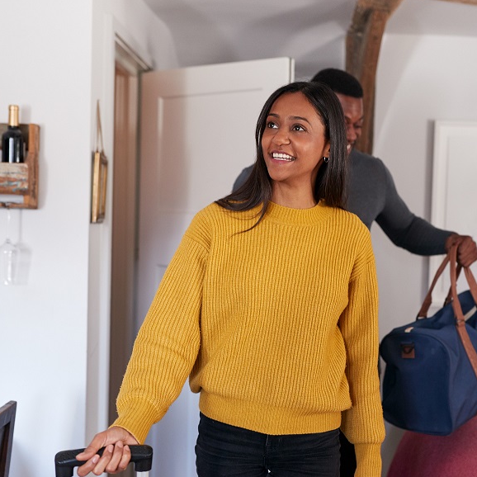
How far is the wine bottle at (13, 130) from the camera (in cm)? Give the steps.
Endpoints: (12, 104), (12, 163)
Real span ≈ 16.8 cm
Apparent span = 163 - 104 = 59 px
Focal length ≈ 680 px
Depth = focal length · real span / apparent span = 680 · 16.8 / 59 = 193.6 cm
